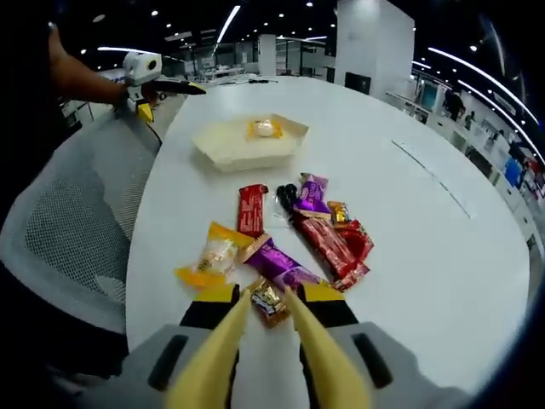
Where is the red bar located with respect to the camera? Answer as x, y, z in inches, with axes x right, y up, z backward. (-0.9, -0.1, -7.8)
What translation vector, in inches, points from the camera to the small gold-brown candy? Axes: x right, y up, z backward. (0.1, -3.2, -5.3)
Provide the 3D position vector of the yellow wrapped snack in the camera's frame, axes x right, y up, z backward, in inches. (-0.3, 6.1, -13.1)
